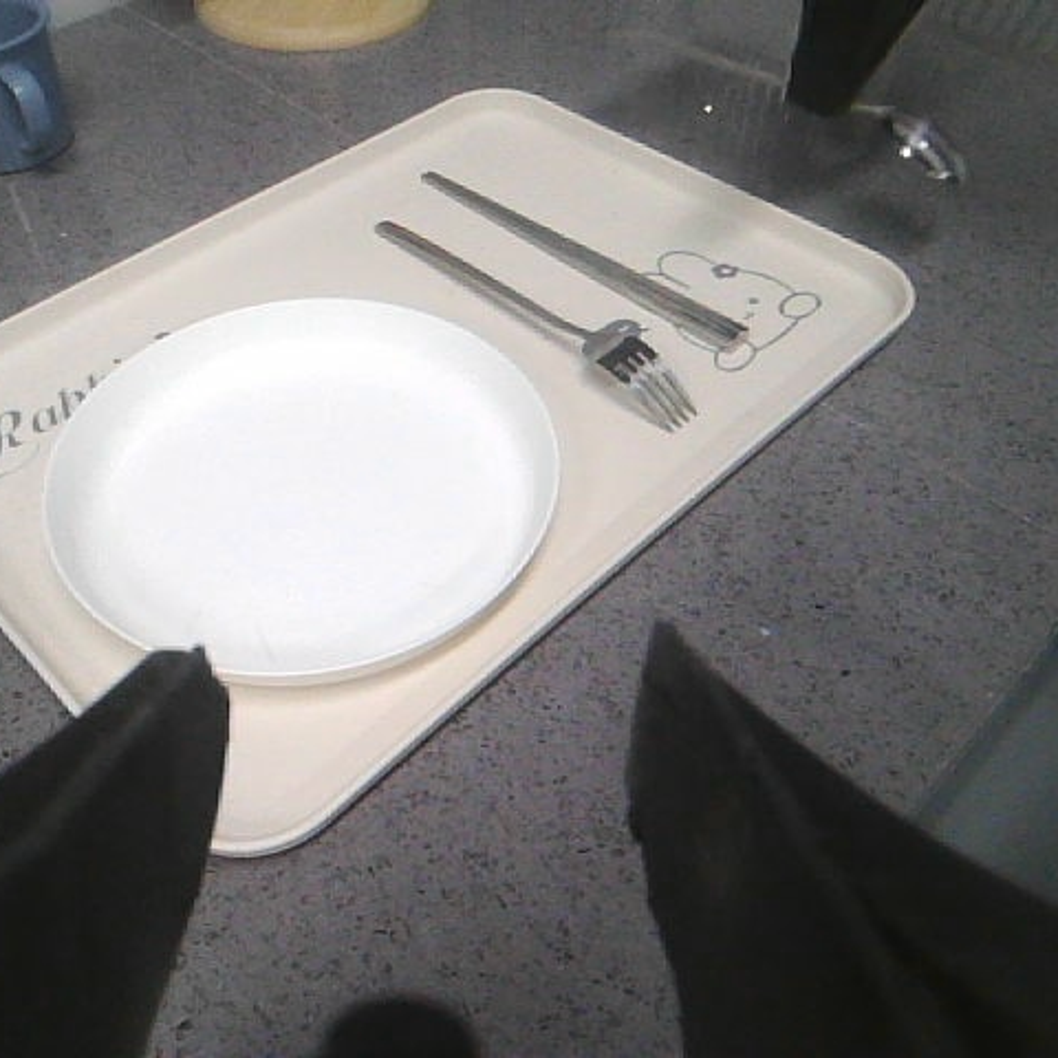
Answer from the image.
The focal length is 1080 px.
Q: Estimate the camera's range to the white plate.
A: 40.3cm
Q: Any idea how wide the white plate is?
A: 18.1cm
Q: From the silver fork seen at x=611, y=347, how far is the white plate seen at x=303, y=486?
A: 13.8cm
